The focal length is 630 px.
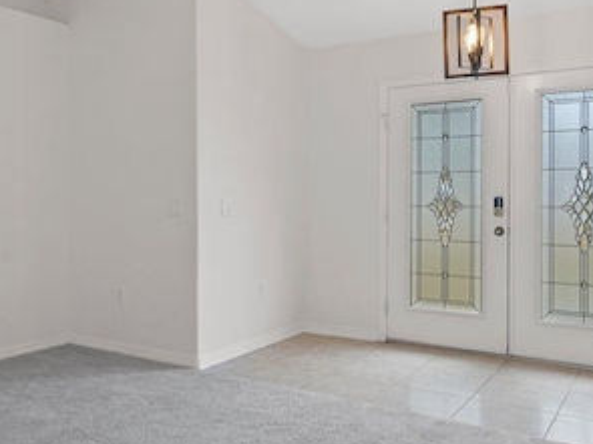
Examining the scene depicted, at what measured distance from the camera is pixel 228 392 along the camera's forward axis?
13.1 ft

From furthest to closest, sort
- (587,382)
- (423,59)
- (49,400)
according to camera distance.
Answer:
1. (423,59)
2. (587,382)
3. (49,400)

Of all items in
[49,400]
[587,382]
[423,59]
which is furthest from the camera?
[423,59]

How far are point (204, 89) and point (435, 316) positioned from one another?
2.62m

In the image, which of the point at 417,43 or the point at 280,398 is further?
the point at 417,43

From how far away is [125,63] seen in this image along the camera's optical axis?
483 cm

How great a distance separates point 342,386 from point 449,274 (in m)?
1.55

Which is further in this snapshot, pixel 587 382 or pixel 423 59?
pixel 423 59

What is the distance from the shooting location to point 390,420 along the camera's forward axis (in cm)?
358

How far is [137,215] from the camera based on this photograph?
4.80 meters

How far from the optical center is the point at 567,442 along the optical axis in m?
3.36

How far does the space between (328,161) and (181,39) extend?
5.98 feet

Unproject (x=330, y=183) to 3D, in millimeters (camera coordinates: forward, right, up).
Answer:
(5728, 287, 345)

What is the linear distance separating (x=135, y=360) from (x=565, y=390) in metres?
2.96

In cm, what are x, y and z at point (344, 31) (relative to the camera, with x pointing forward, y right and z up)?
(537, 39, 161)

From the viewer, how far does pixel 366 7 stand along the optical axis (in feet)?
16.2

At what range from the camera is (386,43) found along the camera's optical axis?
5400 millimetres

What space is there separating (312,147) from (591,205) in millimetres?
2306

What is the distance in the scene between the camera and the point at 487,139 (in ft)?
16.6

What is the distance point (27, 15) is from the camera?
15.9ft

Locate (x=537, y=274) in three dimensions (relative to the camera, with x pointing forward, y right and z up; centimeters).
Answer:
(491, 177, -38)

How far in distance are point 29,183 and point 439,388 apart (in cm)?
341

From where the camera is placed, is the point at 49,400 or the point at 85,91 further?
the point at 85,91
